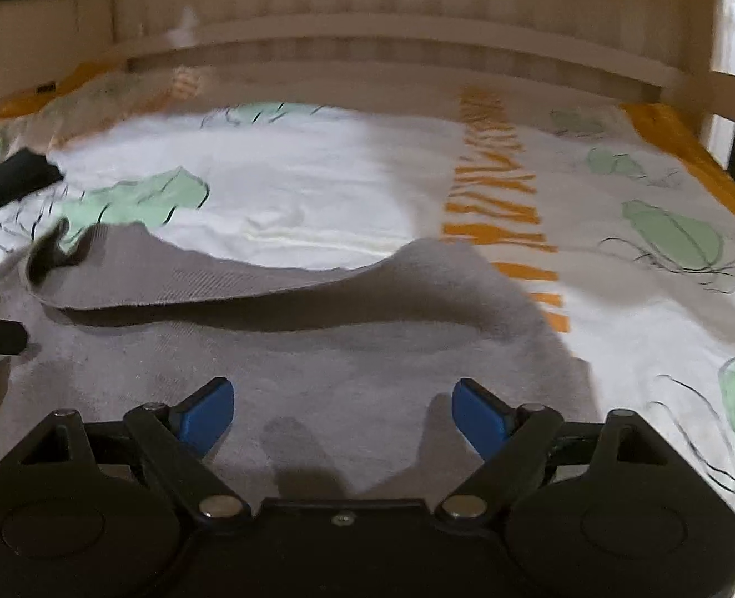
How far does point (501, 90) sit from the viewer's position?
0.919 meters

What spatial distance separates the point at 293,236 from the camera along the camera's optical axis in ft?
1.191

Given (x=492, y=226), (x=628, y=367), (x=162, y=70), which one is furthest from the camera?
(x=162, y=70)

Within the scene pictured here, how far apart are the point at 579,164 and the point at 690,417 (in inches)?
19.61

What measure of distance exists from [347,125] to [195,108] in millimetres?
505

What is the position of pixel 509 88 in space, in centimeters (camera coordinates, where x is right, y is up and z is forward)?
(37.0, 53.3, 92.0)

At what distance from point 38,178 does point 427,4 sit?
3.293 ft

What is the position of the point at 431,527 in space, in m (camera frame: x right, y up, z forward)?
(0.010, -0.033, 0.054)

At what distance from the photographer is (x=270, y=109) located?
0.768 m

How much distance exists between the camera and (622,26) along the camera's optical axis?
775mm

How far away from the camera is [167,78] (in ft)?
3.401

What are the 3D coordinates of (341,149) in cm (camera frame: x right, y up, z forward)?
(-3.6, 21.5, 56.9)

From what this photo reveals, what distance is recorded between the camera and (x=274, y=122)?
2.241ft

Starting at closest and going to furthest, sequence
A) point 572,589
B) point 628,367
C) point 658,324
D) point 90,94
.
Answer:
1. point 572,589
2. point 628,367
3. point 658,324
4. point 90,94

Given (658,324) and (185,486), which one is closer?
(185,486)

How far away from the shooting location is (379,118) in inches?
27.29

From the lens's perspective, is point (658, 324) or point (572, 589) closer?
point (572, 589)

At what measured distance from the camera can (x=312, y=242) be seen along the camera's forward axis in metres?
0.353

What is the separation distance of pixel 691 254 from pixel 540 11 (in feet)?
2.853

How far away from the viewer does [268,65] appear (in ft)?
3.470

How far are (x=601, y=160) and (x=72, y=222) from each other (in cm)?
78.9

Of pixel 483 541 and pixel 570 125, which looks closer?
pixel 483 541

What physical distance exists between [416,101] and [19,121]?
1011 millimetres
